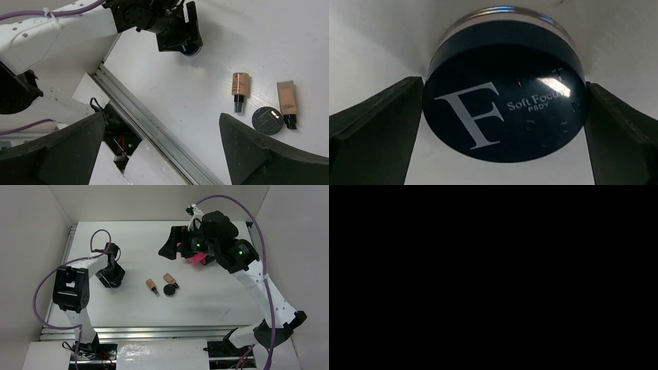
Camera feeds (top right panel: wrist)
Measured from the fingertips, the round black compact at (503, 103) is 20 mm away.
